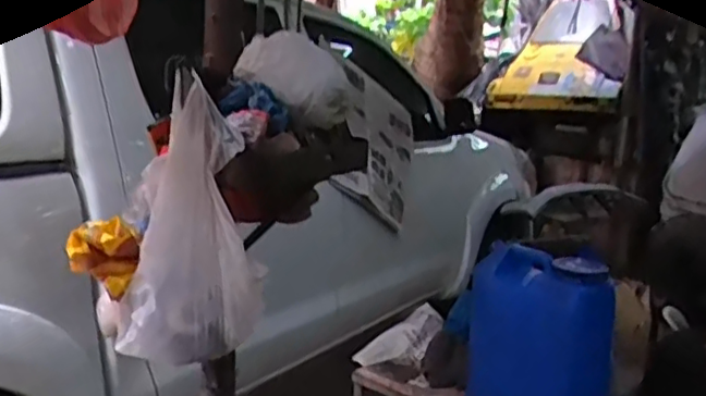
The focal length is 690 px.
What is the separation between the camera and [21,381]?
1415mm

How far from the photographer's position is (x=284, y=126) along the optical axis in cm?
102.1

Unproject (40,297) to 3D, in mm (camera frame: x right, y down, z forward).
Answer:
(-664, 212, 1462)

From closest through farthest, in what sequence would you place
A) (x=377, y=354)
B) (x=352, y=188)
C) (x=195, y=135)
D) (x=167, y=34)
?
1. (x=195, y=135)
2. (x=167, y=34)
3. (x=377, y=354)
4. (x=352, y=188)

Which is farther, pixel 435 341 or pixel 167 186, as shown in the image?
pixel 435 341

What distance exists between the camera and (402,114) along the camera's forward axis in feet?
9.453

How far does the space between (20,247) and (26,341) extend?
0.195 meters

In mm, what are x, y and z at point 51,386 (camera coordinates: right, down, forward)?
(-649, 407, 1480)

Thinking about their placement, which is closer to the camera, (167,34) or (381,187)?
(167,34)

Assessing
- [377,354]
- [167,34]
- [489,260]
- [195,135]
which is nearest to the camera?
[195,135]

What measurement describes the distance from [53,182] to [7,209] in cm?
11.7

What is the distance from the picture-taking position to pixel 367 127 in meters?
2.638

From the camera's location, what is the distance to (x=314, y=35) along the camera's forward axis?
240.6cm

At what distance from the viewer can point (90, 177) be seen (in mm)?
1574

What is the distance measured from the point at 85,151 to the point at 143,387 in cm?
61.4

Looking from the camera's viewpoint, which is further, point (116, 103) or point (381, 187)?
point (381, 187)

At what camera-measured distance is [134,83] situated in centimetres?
169.5

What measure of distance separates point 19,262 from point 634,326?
1.709m

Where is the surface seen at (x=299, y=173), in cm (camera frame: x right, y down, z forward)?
(-8.0, -3.6, 102.3)

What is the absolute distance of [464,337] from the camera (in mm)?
1892

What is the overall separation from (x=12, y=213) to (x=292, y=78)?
0.760 meters

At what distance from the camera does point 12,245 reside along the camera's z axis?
142.4 centimetres

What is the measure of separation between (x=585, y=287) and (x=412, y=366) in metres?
0.590
